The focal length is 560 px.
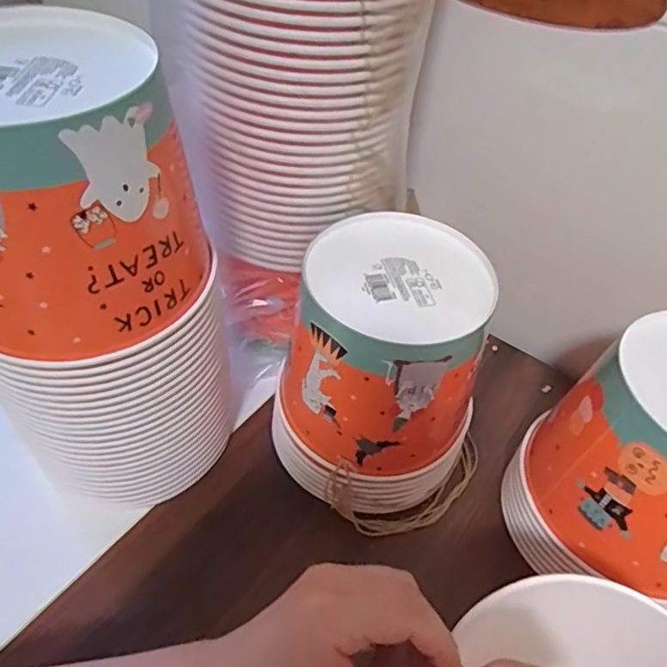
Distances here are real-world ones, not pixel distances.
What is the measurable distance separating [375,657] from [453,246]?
263mm

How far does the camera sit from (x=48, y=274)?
0.899 ft

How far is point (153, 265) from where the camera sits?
30.5 cm

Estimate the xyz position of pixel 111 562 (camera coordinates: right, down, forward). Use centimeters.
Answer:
(-16.4, 16.9, 41.4)

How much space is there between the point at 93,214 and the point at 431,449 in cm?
27.7

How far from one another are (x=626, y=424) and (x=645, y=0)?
280 mm

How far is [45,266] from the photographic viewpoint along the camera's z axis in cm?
27.0

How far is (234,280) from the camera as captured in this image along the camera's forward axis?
457 millimetres

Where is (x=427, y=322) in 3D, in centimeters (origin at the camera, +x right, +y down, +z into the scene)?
(5.9, -0.7, 35.2)

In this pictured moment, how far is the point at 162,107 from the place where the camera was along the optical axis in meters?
0.275

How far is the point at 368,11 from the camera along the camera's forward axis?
1.086 feet

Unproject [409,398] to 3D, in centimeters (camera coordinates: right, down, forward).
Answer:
(4.9, 4.2, 36.1)

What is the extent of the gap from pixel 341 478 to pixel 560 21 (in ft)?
1.219

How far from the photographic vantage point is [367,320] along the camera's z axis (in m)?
0.348

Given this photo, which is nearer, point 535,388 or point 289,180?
point 289,180

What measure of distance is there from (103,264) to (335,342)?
0.142 m

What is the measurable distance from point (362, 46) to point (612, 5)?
0.606 feet

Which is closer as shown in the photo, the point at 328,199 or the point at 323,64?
the point at 323,64

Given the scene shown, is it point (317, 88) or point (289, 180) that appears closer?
point (317, 88)

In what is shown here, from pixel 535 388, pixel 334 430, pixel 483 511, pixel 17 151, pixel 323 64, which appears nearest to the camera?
pixel 17 151

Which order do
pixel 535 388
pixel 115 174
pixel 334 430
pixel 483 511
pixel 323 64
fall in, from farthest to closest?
pixel 535 388
pixel 483 511
pixel 334 430
pixel 323 64
pixel 115 174

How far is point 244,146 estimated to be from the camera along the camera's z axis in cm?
38.1

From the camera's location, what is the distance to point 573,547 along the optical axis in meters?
0.391
